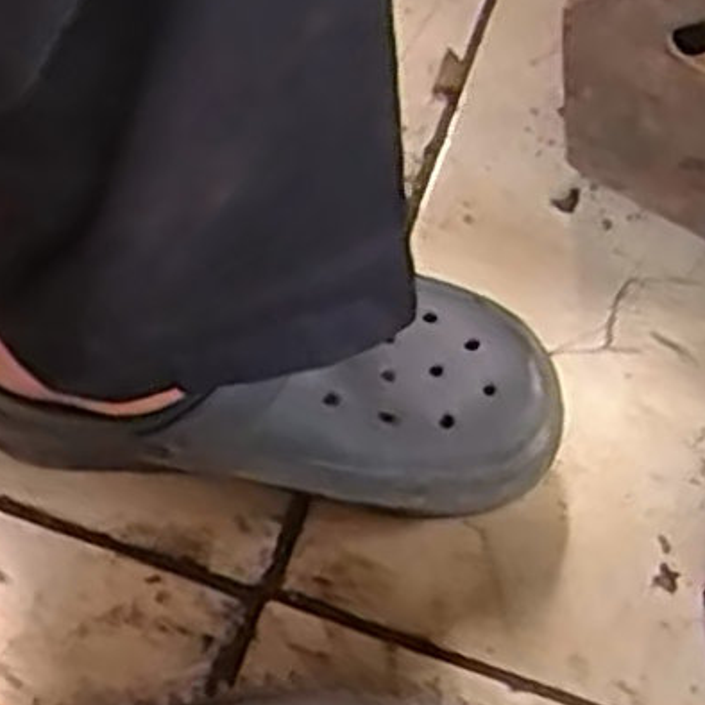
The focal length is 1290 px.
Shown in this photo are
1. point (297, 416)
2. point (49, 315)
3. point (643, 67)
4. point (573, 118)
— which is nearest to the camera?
point (49, 315)

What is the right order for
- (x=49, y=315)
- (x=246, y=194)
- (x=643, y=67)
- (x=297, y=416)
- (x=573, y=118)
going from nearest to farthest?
1. (x=246, y=194)
2. (x=49, y=315)
3. (x=297, y=416)
4. (x=643, y=67)
5. (x=573, y=118)

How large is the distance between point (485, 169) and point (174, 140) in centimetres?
35.4

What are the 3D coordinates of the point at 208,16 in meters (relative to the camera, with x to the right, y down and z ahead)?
(-0.036, -0.085, 0.326)

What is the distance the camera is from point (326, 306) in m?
0.494

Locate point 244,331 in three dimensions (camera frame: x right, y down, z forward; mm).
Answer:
(-40, -8, 487)

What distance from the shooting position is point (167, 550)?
1.972 feet

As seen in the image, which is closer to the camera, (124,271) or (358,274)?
(124,271)

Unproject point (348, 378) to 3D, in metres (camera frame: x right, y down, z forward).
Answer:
(-0.002, 0.011, 0.557)

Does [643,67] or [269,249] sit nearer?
[269,249]

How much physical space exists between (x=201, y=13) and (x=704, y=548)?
405 mm

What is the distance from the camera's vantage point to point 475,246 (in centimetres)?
69.4

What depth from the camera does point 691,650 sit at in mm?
599

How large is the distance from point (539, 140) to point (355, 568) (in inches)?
10.39

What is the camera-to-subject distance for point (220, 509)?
2.003 ft

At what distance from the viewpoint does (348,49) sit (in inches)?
14.71

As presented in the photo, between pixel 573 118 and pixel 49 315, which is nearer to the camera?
pixel 49 315

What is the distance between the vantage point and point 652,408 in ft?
2.143

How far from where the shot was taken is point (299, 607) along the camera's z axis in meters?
0.594

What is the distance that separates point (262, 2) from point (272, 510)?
32.8 cm

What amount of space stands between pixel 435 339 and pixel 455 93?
0.658 feet

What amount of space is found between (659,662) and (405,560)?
0.414 ft

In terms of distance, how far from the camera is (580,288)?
2.255 feet
